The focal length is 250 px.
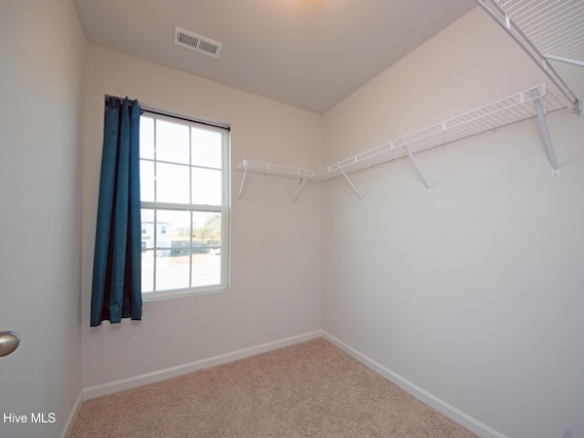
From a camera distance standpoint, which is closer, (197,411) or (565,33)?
(565,33)

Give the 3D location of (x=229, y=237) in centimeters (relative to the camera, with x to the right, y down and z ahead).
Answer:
(-61, 18, 241)

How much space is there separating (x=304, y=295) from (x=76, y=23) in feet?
9.51

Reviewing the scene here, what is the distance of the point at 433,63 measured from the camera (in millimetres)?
1786

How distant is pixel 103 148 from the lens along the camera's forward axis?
186 centimetres

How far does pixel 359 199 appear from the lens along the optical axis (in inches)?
94.4

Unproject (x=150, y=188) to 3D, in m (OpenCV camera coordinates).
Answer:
(-1.22, -0.26, 2.12)

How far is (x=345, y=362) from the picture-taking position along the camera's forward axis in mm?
2317

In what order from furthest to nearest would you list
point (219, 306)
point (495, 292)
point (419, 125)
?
point (219, 306), point (419, 125), point (495, 292)

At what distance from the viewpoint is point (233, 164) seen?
241cm

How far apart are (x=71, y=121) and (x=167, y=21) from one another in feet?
3.03

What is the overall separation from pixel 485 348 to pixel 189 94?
2.91m

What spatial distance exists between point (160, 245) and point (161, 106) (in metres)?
1.19

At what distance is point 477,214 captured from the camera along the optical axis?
1554mm

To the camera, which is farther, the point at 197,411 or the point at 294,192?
the point at 294,192

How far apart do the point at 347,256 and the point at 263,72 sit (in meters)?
1.92

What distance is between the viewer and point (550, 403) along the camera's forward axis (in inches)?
49.8

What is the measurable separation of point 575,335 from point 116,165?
116 inches

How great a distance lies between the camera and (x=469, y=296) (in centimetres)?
158

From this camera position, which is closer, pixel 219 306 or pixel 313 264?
pixel 219 306

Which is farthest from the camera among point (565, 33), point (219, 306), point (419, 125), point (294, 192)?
point (294, 192)

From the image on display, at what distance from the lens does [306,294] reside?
2.80m

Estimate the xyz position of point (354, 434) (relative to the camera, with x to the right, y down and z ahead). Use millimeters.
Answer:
(384, 1323, 1524)
